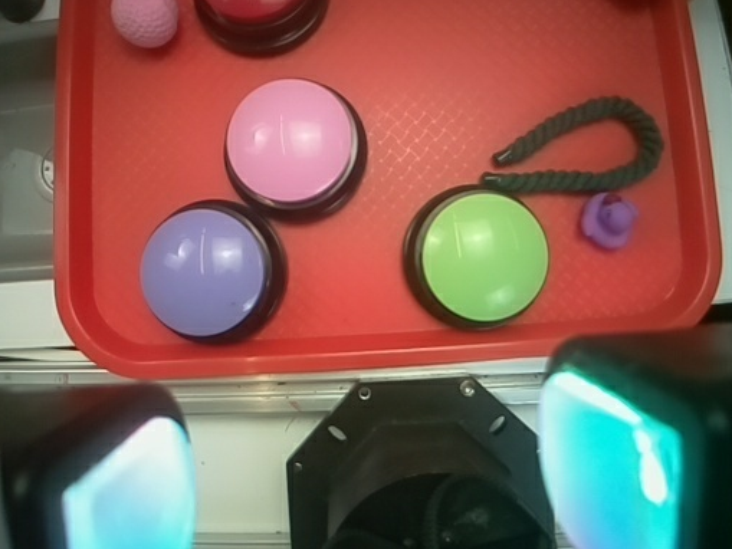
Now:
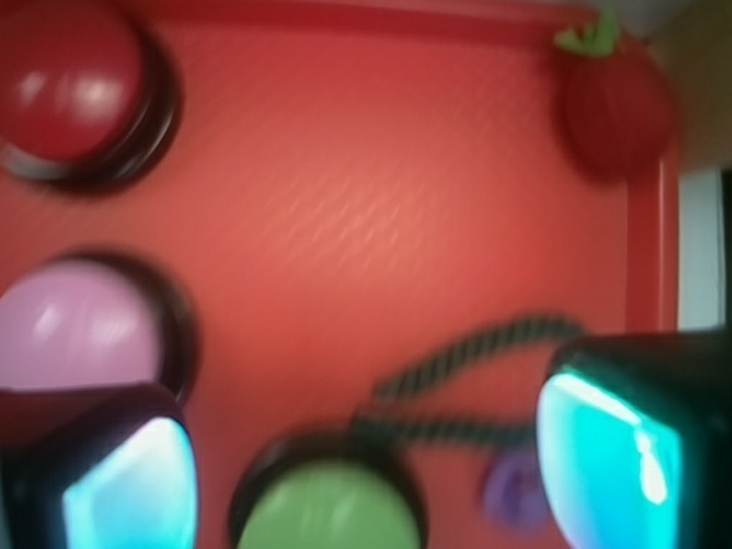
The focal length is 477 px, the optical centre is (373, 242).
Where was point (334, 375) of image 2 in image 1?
[465, 152]
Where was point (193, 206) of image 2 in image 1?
[355, 51]
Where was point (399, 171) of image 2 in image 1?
[489, 15]
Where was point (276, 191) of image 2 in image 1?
[409, 36]
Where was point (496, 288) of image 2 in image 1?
[568, 85]
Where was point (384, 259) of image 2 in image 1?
[488, 72]
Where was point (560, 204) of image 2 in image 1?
[604, 26]
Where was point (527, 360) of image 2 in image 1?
[600, 129]
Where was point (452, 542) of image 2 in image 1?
[564, 262]
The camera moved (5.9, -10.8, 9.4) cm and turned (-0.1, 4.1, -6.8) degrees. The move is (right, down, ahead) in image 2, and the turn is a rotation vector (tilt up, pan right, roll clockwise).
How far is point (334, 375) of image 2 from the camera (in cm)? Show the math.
Same point in image 1: (465, 152)
Lens distortion: small
With the camera's turn undone = (465, 152) rotated by (0.1, -4.1, 6.8) degrees = (440, 162)
Parallax in y = 162 - 375 = -213 px
Pixels from centre = 162 - 242 = -80 px
Depth = (focal length × move down - pixels from centre × move ahead) / parallax = (477 × (-10.8) - (-80) × 9.4) / (-213) = (-5151.6 - (-752)) / (-213) = -4399.6 / (-213) = 20.7 cm
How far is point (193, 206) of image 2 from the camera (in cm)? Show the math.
Same point in image 1: (355, 51)
Lens distortion: small
With the camera's turn undone = (355, 51) rotated by (0.1, -4.1, 6.8) degrees = (344, 47)
Parallax in y = 47 - 206 = -159 px
Pixels from centre = 47 - 242 = -195 px
Depth = (focal length × move down - pixels from centre × move ahead) / parallax = (477 × (-10.8) - (-195) × 9.4) / (-159) = (-5151.6 - (-1833)) / (-159) = -3318.6 / (-159) = 20.9 cm
